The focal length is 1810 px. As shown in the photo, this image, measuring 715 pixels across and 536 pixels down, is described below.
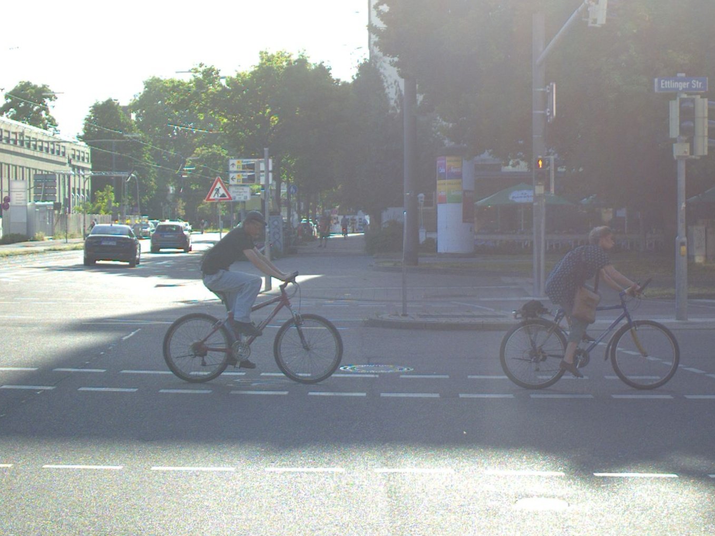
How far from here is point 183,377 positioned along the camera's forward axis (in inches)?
680

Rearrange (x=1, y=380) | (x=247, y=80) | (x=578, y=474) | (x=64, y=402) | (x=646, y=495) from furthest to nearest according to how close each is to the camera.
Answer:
(x=247, y=80) > (x=1, y=380) > (x=64, y=402) > (x=578, y=474) > (x=646, y=495)

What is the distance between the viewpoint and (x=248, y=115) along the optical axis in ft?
260

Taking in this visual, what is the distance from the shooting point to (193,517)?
964cm

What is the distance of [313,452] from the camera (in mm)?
12474

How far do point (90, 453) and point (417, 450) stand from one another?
7.38 feet

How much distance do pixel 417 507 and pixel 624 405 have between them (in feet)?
19.9

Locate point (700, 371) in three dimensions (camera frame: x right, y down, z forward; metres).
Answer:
(3.57, 1.08, 18.75)

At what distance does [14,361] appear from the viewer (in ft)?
62.8

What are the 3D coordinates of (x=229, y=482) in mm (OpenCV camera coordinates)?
(-777, 1289, 10975)

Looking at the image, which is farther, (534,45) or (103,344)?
(534,45)

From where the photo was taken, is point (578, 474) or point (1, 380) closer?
point (578, 474)

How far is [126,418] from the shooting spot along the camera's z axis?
14375mm

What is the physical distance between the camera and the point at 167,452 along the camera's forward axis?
12.4m

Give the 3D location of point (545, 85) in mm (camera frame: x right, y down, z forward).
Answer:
(4952, -4793, 47442)

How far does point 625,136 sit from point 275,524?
38.2 metres

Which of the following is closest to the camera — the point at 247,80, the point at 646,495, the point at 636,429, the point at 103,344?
the point at 646,495

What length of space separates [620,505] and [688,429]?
4.02 meters

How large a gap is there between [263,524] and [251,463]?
7.25 feet

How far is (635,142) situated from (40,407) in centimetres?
3439

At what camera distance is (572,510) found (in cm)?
1025

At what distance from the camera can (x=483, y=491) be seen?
10.7 meters
